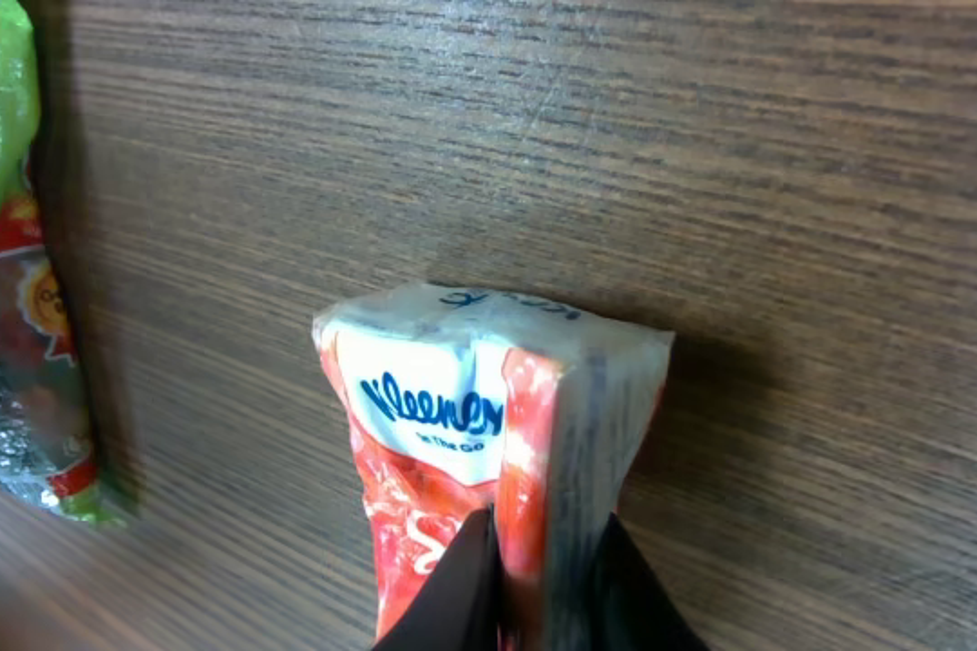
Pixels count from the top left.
Left or right of the gripper: the green packet?
a: left
b: right
a
Report the depth value at the green packet.
a: 0.169 m
b: 0.283 m
c: 0.101 m
a
